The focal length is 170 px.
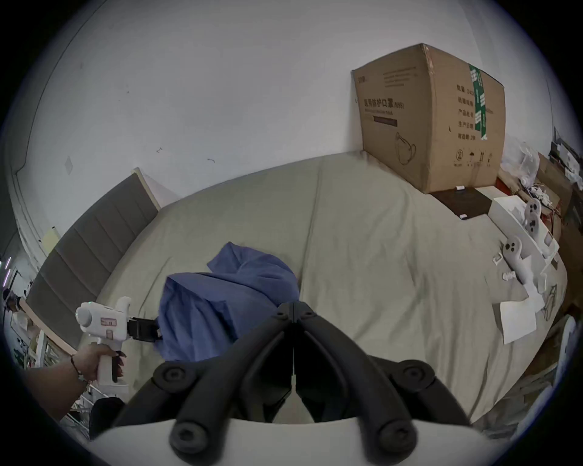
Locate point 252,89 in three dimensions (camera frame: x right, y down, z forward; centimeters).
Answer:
(-20.8, -76.3, 69.2)

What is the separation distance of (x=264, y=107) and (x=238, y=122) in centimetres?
16.4

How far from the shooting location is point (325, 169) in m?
0.755

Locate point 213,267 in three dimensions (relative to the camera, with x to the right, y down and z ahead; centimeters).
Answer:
(-19.7, 8.8, 40.5)

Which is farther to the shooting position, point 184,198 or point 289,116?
point 184,198

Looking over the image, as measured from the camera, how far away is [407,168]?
52.1cm

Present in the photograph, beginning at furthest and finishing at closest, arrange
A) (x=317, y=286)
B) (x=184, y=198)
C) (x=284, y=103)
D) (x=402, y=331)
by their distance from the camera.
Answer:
(x=184, y=198)
(x=284, y=103)
(x=317, y=286)
(x=402, y=331)

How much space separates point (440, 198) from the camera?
0.417 meters

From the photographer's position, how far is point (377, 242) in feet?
1.171

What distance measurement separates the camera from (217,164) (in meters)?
0.951

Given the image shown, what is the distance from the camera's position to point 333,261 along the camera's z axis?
34.9cm

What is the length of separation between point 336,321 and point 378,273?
0.124m

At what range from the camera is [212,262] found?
420mm

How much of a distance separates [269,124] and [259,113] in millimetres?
84

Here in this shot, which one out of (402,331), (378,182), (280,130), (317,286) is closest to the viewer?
(402,331)

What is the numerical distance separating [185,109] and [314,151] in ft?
2.693

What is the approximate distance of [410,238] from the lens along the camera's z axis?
33.9cm

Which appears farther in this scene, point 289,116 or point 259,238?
point 289,116

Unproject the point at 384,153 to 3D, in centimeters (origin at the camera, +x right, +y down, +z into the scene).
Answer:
(43.3, -37.1, 67.0)

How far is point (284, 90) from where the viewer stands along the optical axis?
0.708m

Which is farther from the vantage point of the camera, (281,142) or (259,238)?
(281,142)

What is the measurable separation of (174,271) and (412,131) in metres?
0.898

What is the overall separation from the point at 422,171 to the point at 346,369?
62.4 centimetres
